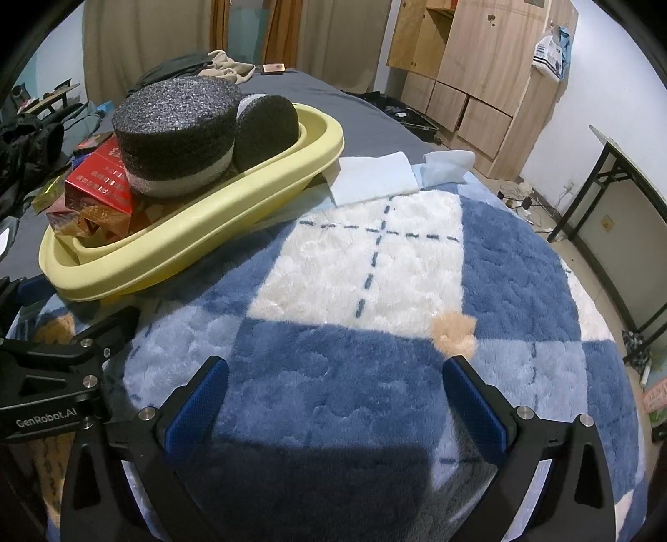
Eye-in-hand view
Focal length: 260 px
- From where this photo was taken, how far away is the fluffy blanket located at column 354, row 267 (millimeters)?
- Approx. 153 millimeters
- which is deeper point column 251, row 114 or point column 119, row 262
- Point column 251, row 114
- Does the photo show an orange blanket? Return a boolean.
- False
